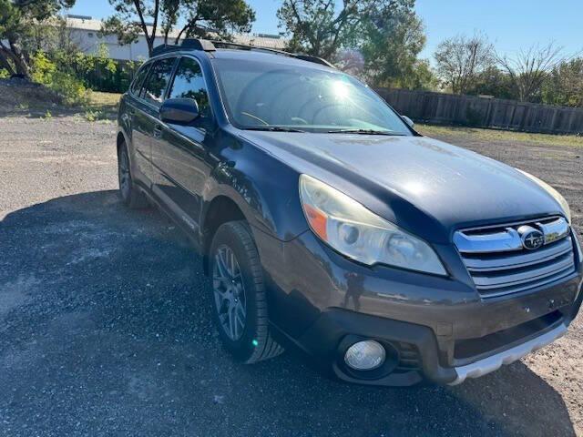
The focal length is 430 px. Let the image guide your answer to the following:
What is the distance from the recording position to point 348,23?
2405 cm

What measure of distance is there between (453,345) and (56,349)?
7.40 feet

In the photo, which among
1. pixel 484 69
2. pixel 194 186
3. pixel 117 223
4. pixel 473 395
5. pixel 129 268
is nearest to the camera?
pixel 473 395

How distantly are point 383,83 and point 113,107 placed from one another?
61.1 ft

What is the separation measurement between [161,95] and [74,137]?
7.18 meters

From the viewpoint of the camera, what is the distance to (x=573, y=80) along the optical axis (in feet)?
102

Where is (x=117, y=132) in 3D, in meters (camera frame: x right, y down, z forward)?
(-2.16, -1.07, 5.38)

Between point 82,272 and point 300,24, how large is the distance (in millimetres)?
23529

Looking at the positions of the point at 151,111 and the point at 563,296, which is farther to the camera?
the point at 151,111

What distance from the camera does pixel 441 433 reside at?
2.21m

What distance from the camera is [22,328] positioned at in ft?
9.17

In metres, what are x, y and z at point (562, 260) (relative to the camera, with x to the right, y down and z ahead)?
(1.40, 0.22, 2.23)

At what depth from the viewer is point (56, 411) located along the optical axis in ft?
7.05

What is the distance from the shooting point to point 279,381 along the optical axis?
2.49 m

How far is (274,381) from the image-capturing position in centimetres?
250

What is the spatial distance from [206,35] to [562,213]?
72.7 ft

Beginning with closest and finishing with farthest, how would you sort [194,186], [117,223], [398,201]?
[398,201] → [194,186] → [117,223]

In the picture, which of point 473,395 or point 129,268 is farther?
point 129,268

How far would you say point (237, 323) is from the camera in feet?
8.25

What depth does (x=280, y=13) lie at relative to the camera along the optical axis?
24.2 metres

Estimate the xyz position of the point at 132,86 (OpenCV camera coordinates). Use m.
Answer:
(-1.87, -1.55, 5.10)

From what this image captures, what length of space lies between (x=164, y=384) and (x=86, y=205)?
11.8 feet

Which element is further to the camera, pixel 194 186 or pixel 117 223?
pixel 117 223
